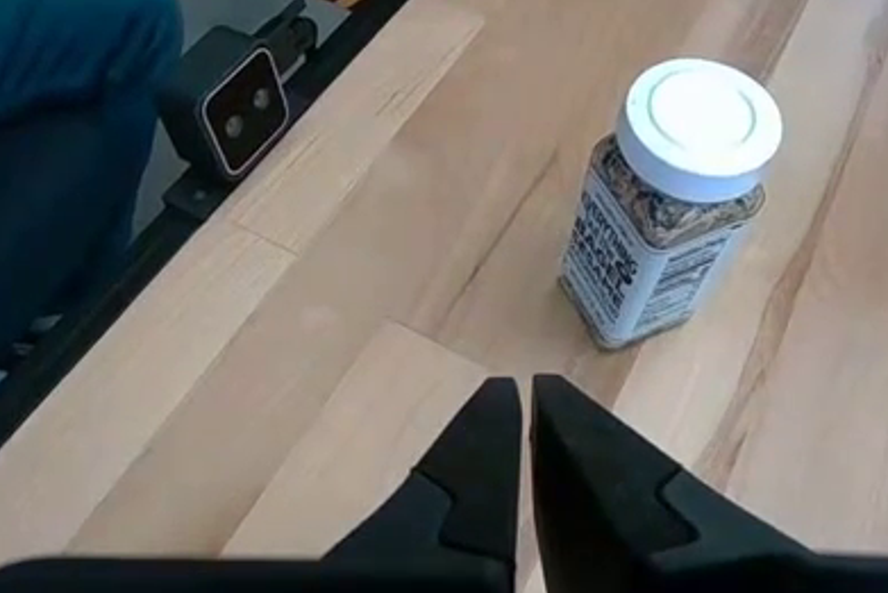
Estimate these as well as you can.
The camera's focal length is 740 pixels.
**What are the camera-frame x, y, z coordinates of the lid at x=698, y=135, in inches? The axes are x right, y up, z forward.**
[2.7, 1.5, 7.9]

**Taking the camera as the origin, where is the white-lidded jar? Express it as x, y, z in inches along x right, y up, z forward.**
[2.5, 0.9, 8.2]

